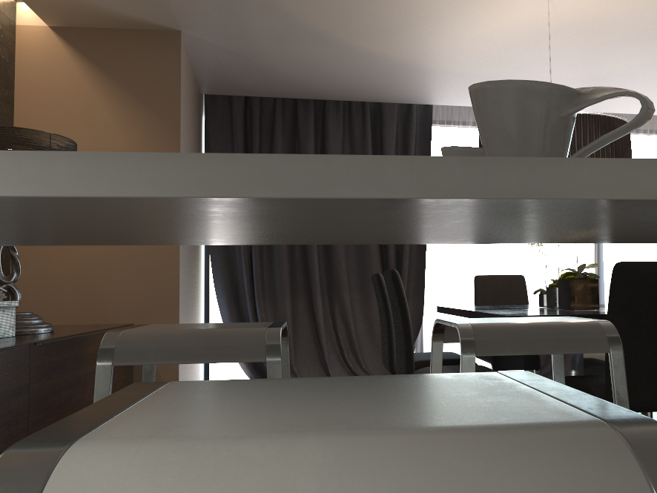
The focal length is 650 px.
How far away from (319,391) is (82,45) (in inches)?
165

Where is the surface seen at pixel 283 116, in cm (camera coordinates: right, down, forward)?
(-39, -115, 582)

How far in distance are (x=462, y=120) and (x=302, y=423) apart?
6.10m

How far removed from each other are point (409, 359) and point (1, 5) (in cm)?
314

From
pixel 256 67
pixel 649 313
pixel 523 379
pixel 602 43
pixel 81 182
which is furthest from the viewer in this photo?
pixel 256 67

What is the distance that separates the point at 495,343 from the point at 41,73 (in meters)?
3.73

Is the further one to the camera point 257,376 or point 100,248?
point 257,376

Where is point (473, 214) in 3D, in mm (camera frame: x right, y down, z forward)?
(167, -37, 739)

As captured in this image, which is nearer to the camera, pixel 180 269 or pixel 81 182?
pixel 81 182

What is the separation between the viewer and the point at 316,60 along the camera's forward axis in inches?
184

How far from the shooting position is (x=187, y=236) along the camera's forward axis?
1.02m

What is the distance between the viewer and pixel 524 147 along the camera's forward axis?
0.74m

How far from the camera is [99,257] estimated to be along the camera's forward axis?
4090mm

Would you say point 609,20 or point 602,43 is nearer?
point 609,20

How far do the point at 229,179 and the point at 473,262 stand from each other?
227 inches

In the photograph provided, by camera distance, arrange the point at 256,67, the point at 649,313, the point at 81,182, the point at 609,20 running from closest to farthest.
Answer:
the point at 81,182 → the point at 649,313 → the point at 609,20 → the point at 256,67

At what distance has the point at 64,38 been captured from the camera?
4.18 meters

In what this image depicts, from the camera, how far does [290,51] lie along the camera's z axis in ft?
14.8

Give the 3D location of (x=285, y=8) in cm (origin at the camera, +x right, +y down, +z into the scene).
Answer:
(-24, -137, 382)

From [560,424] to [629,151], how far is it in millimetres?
3240

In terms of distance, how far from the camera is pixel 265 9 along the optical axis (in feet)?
12.6

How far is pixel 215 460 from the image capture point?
320 mm

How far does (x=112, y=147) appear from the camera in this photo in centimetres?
414
